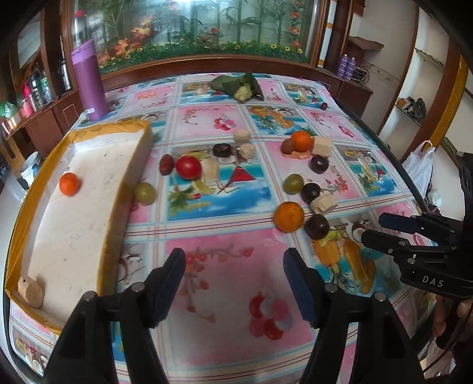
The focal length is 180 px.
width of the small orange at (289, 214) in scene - 3.0 cm
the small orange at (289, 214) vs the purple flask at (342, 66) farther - the purple flask
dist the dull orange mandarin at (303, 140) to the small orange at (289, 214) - 14.5 cm
